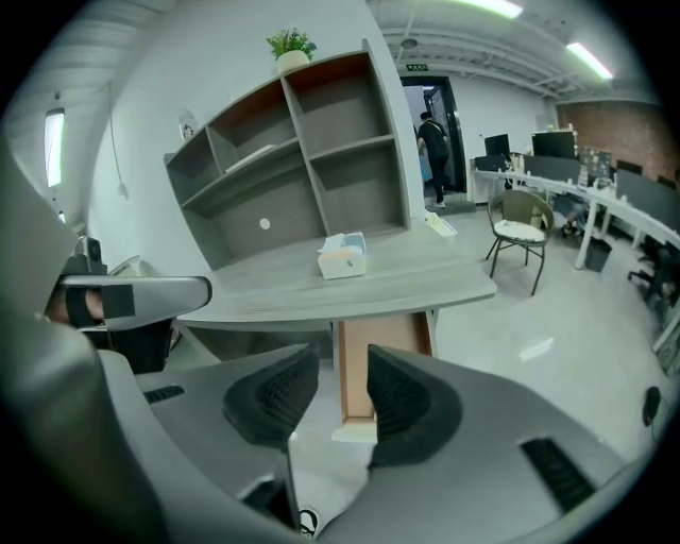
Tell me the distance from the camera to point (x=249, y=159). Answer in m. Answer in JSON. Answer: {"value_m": 0.397}
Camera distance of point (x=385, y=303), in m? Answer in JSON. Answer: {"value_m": 0.235}
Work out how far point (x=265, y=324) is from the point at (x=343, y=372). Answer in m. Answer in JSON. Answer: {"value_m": 0.181}
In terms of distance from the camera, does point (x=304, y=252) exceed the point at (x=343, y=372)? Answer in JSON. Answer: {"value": true}
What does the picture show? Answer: A fisheye view from a gripper facing a grey desk with built-in shelves in an office.
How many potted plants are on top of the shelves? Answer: One potted plant
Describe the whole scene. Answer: Two dark-tipped gripper jaws point toward a grey desk with a tissue box on it and mostly empty shelves above. To the right are a round-backed chair with a pale cushion and a long row of white desks with monitors. A person in dark clothes is at a doorway in the background.
